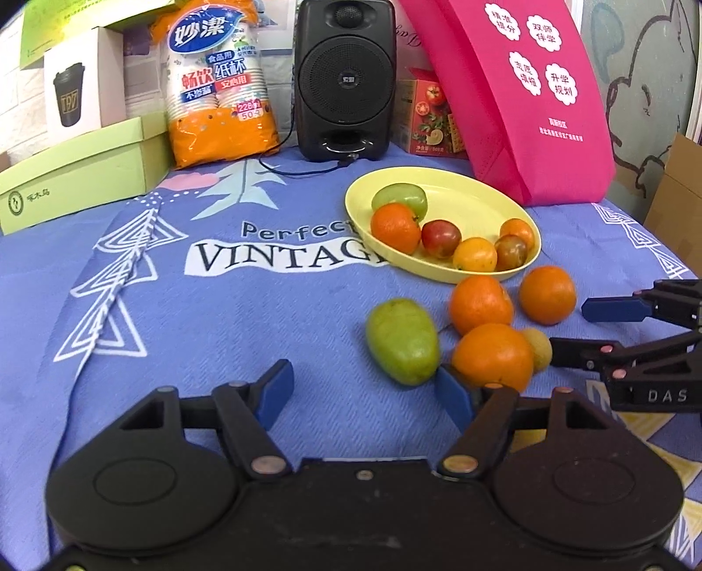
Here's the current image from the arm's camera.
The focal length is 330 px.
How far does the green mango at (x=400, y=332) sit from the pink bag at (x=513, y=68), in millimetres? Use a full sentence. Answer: A string stretched from the pink bag at (x=513, y=68) to the green mango at (x=400, y=332) would measure 404 mm.
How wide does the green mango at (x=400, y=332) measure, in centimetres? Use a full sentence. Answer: The span of the green mango at (x=400, y=332) from edge to edge is 3.4 cm.
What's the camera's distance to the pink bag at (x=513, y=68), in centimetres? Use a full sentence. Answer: Along the camera's viewing axis, the pink bag at (x=513, y=68) is 32.9 cm out.
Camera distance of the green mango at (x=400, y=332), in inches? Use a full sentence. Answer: In this image, the depth of the green mango at (x=400, y=332) is roughly 6.1 in.
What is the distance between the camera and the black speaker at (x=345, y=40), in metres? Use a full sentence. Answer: From where the picture was taken, the black speaker at (x=345, y=40) is about 0.309 m away.
